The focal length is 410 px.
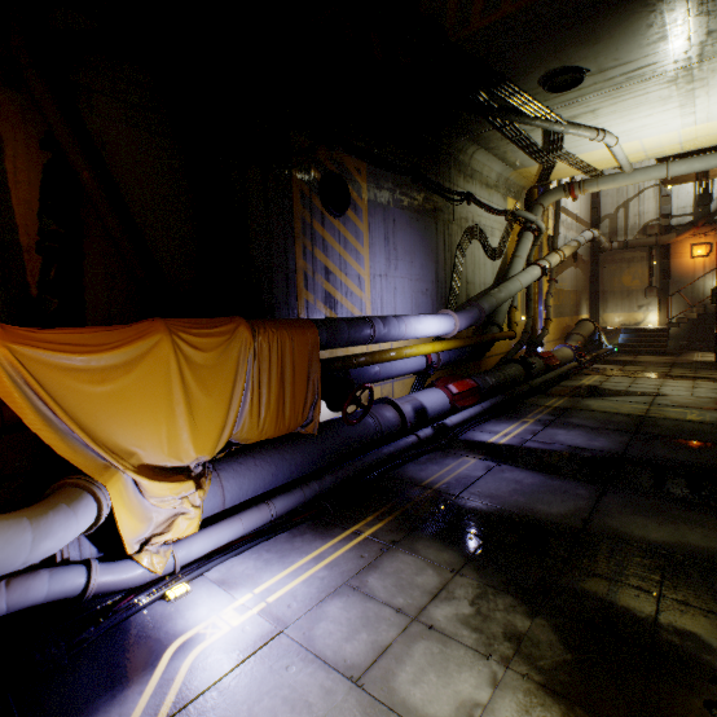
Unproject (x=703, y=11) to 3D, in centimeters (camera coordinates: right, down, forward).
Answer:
(557, -563, 654)

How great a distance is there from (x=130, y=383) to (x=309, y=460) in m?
2.73

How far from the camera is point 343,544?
4553 mm

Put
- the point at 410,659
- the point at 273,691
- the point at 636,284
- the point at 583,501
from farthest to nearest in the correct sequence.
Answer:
the point at 636,284
the point at 583,501
the point at 410,659
the point at 273,691

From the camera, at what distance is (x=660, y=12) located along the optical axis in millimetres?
6530

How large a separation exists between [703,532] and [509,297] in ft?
26.5

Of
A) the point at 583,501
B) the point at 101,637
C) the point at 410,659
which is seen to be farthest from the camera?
the point at 583,501

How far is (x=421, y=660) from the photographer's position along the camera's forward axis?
3.03m

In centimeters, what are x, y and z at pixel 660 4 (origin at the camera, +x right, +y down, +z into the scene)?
(475, -558, 636)

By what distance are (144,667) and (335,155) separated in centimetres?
784

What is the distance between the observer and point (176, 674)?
297 centimetres

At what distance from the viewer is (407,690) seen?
9.18ft

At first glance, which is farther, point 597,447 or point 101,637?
point 597,447

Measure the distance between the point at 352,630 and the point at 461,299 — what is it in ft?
33.1

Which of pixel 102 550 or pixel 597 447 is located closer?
pixel 102 550

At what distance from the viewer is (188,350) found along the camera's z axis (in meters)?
4.42

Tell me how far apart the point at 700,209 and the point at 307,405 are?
26.0 metres

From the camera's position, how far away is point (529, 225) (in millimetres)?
14428

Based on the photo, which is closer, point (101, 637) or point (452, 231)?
point (101, 637)

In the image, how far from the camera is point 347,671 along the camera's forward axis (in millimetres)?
2961

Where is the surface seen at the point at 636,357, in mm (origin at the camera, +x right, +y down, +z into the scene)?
(12881, -76, 19309)

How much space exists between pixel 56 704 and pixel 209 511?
2.03m

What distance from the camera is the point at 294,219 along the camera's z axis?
711cm
